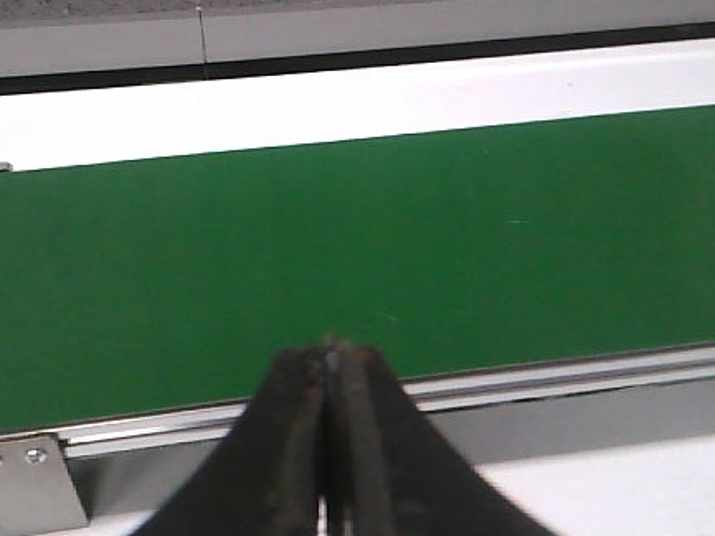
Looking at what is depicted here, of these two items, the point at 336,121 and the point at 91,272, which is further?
the point at 336,121

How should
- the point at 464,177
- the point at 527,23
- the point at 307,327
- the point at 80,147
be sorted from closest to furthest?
1. the point at 307,327
2. the point at 464,177
3. the point at 80,147
4. the point at 527,23

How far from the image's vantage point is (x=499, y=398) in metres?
0.332

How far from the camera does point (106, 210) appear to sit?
0.375 metres

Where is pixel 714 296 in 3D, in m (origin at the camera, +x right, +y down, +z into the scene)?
(0.149, 0.011, 0.350)

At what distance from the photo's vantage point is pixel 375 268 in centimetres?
35.6

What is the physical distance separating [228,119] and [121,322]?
23.8 centimetres

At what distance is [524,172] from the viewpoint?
40.2 centimetres

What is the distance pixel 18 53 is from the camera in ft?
1.747

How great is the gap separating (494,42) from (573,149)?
21.3 centimetres

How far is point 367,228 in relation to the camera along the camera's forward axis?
372 millimetres

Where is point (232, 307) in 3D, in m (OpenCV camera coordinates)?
(-0.052, 0.017, 0.338)

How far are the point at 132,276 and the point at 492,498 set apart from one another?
0.291 meters

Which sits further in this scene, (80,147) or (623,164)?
(80,147)

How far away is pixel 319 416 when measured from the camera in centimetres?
10.0

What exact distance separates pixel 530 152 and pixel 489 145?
0.068 ft

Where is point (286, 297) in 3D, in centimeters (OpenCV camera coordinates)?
(-3.0, 1.3, 34.3)

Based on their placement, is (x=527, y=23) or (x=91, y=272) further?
(x=527, y=23)

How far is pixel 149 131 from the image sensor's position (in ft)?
1.720

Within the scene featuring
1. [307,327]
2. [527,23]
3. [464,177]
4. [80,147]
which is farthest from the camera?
[527,23]

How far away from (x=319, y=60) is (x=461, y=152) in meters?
0.209

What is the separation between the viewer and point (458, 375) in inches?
12.65

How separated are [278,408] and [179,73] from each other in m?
0.508
